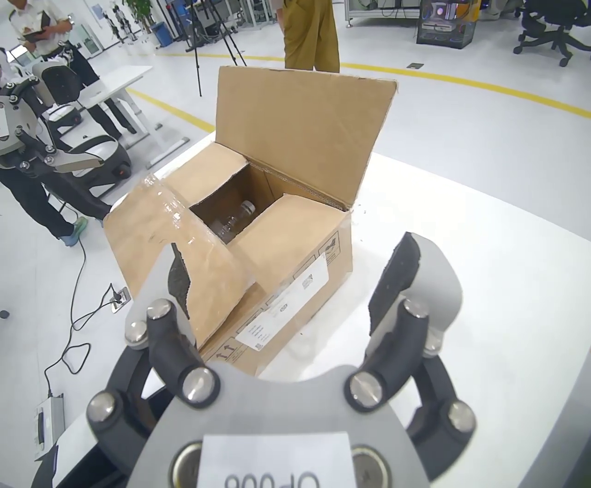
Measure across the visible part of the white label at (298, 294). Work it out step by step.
Real span ≈ 12.6 cm
Edge pixels: (246, 345), (327, 267)
Apparent span = √((327 - 246)² + (345 - 267)²) = 112 px
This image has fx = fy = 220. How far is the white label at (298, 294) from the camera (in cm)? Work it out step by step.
Distance from the camera = focal length · real span / apparent span = 220 · 12.6 / 112 = 24.8 cm
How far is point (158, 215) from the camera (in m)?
0.31
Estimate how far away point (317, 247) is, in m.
0.23
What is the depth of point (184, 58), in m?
3.93
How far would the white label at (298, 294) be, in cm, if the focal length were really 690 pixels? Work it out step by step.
Distance from the camera = focal length · real span / apparent span = 690 · 12.6 / 112 = 77.6 cm
